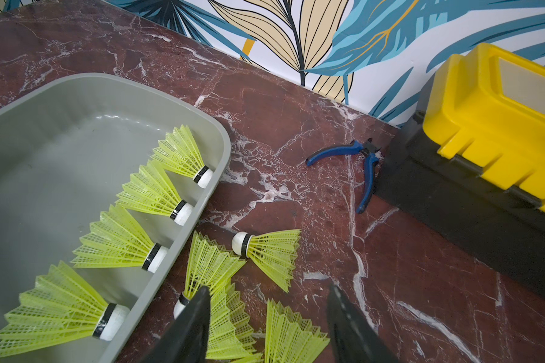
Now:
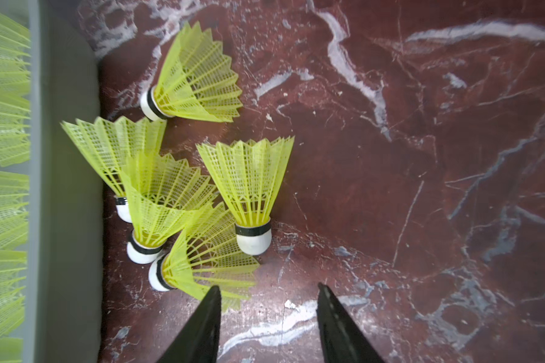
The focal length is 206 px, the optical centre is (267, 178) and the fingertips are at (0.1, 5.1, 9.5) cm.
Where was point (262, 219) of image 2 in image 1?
out of view
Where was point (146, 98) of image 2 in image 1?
[243, 238]
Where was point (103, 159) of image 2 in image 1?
[198, 268]
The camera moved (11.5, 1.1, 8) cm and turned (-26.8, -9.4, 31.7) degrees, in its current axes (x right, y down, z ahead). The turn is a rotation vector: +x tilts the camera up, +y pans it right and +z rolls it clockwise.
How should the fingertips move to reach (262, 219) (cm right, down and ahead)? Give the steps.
In image 1: out of view, so can't triangulate
Estimated depth ≈ 14.4 cm
Right of the camera ≈ -0.4 cm
Down from the camera ≈ 2.7 cm
Offset = (right, down, depth) - fingertips = (-0.4, 2.7, 14.4) - (0.1, 5.1, 9.5) = (-0.5, -2.4, 4.9) cm
Between the fingers? no
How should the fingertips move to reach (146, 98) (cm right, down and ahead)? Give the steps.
In image 1: (243, 238)
Lens distortion: small
Without the rotation = (243, 238) rotated by (26.8, 9.4, -31.7) degrees = (284, 139)
Parallax in x = 284 - 146 = 138 px
Pixels from centre = 284 - 267 = 17 px
Depth = (focal length * move right - pixels from centre * move ahead) / parallax = (206 * 11.5 - 17 * 8) / 138 = (2369 - 136) / 138 = 2233 / 138 = 16.2 cm
Right of the camera ≈ -9.5 cm
Down from the camera ≈ -5.9 cm
Offset = (right, down, depth) - fingertips = (-9.5, -5.9, 16.2) - (0.1, 5.1, 9.5) = (-9.6, -11.0, 6.7) cm
Between the fingers? no
